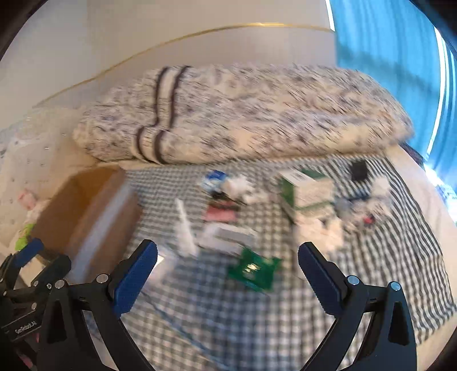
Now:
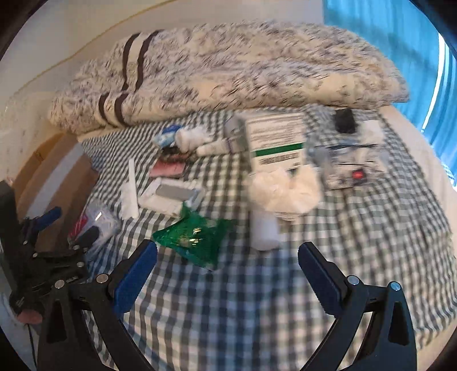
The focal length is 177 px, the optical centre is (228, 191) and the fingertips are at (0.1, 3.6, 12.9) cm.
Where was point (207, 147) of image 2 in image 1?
[252, 197]
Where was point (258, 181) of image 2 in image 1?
[300, 229]
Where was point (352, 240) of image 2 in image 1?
[363, 267]
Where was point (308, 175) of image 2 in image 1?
[335, 224]
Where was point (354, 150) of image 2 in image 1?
[366, 201]
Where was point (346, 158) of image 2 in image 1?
[360, 208]
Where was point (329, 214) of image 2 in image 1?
[347, 250]
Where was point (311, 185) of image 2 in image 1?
[337, 231]
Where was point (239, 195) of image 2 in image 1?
[283, 238]
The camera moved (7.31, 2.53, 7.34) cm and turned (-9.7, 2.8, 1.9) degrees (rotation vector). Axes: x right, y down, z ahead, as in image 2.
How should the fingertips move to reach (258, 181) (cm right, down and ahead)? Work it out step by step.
In image 1: (300, 229)
Lens distortion: too large to triangulate
Depth by eye ≈ 18.5 cm
Right of the camera = (x - centre x) · depth / focal length = (258 - 228) · 18.5 / 177 = 3.1 cm
Down from the camera = (y - centre y) · depth / focal length = (181 - 191) · 18.5 / 177 = -1.0 cm
Offset = (right, down, depth) - fingertips = (3.1, -1.0, 18.5) - (0.1, 3.6, 12.9) = (3.0, -4.6, 5.6) cm
Between the fingers? no
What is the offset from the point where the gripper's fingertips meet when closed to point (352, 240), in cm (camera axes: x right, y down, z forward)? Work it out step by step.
In image 1: (363, 267)
Lens distortion: too large to triangulate
Depth by eye ≈ 17.5 cm
Right of the camera ≈ 15.5 cm
Down from the camera ≈ 6.1 cm
Offset = (right, down, depth) - fingertips = (15.5, 6.1, 17.5) - (0.1, 3.6, 12.9) = (15.4, 2.5, 4.6) cm
Between the fingers? no
